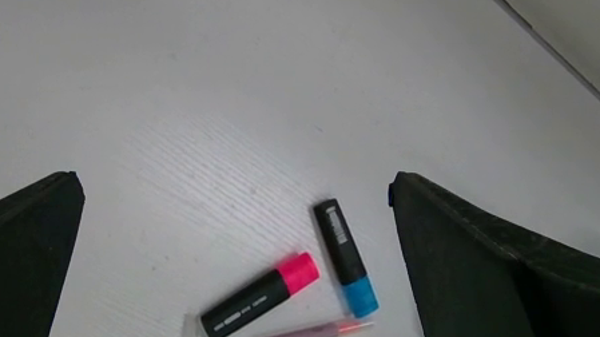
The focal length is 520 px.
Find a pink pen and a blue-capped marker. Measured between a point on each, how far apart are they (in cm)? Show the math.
Pink pen: at (334, 329), depth ≈ 45.1 cm
Blue-capped marker: at (349, 266), depth ≈ 45.7 cm
Gap across the image ≈ 5.5 cm
Depth gap = 45.7 − 45.1 = 0.6 cm
Straight-line distance = √(gap across the image² + depth gap²) = √(5.5² + 0.6²) = 5.5 cm
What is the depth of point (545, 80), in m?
0.636
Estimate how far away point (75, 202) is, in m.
0.147
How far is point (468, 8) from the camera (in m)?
0.597
